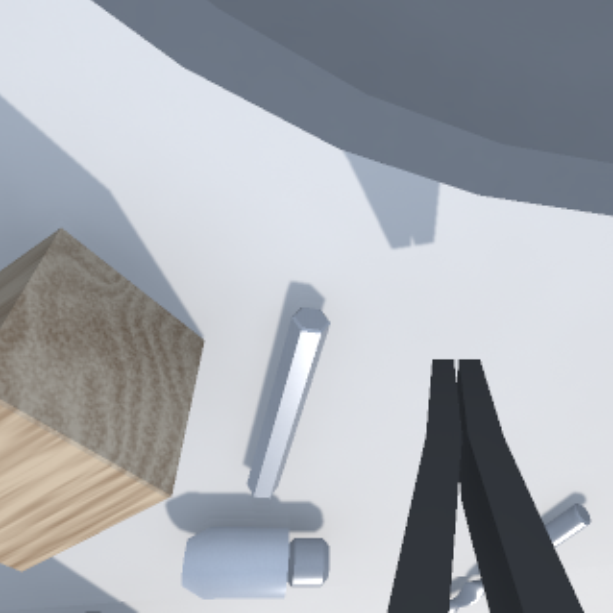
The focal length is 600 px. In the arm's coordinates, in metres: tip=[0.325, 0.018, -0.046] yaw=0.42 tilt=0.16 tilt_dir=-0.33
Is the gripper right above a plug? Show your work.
Plug: pixel (252, 562)
Where the gripper would land: (434, 306)
Error right in the picture ≈ -0.056 m
Error up in the picture ≈ -0.091 m
Picture right, in the arm's axes = (cos(yaw), sin(yaw)) = (cos(0.42), sin(0.42)) = (0.913, 0.408)
Picture up, in the arm's axes = (-sin(yaw), cos(yaw)) = (-0.408, 0.913)
Move = error right × picture right + error up × picture up = -0.056 × (0.913, 0.408) + (-0.091) × (-0.408, 0.913) = (-0.014, -0.106) m
Goal = tip + move = (0.325, 0.018) + (-0.014, -0.106) = (0.311, -0.088) m
Distance to move = √((-0.014)² + (-0.106)²) = 0.107 m
Lined up (within 0.02 m)? 0.107 ≥ 0.02, so no
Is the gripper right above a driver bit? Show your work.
Driver bit: pixel (287, 398)
Where the gripper would land: (434, 306)
Error right in the picture ≈ -0.039 m
Error up in the picture ≈ -0.021 m
Picture right, in the arm's axes = (cos(yaw), sin(yaw)) = (cos(0.42), sin(0.42)) = (0.913, 0.408)
Picture up, in the arm's axes = (-sin(yaw), cos(yaw)) = (-0.408, 0.913)
Move = error right × picture right + error up × picture up = -0.039 × (0.913, 0.408) + (-0.021) × (-0.408, 0.913) = (-0.027, -0.035) m
Goal = tip + move = (0.325, 0.018) + (-0.027, -0.035) = (0.298, -0.017) m
Distance to move = √((-0.027)² + (-0.035)²) = 0.044 m
Lined up (within 0.02 m)? 0.044 ≥ 0.02, so no
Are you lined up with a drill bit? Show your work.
Drill bit: pixel (558, 533)
Where the gripper would land: (434, 306)
Error right in the picture ≈ 0.049 m
Error up in the picture ≈ -0.108 m
Picture right, in the arm's axes = (cos(yaw), sin(yaw)) = (cos(0.42), sin(0.42)) = (0.913, 0.408)
Picture up, in the arm's axes = (-sin(yaw), cos(yaw)) = (-0.408, 0.913)
Move = error right × picture right + error up × picture up = 0.049 × (0.913, 0.408) + (-0.108) × (-0.408, 0.913) = (0.089, -0.079) m
Goal = tip + move = (0.325, 0.018) + (0.089, -0.079) = (0.414, -0.061) m
Distance to move = √(0.089² + (-0.079)²) = 0.119 m
Lined up (within 0.02 m)? 0.119 ≥ 0.02, so no
